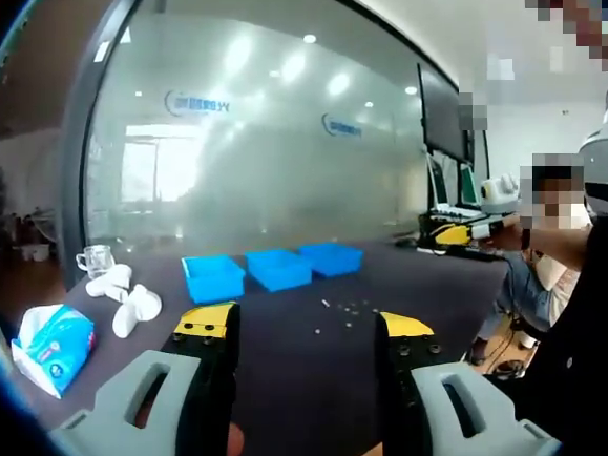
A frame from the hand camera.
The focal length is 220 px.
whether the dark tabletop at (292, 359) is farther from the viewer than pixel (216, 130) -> No.
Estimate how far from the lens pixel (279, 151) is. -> 80.2 centimeters.
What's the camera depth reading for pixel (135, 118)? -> 50.2 centimeters.
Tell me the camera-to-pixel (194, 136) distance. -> 62.8 centimeters.
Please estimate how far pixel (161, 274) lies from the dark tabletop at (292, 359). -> 44.7 centimeters.
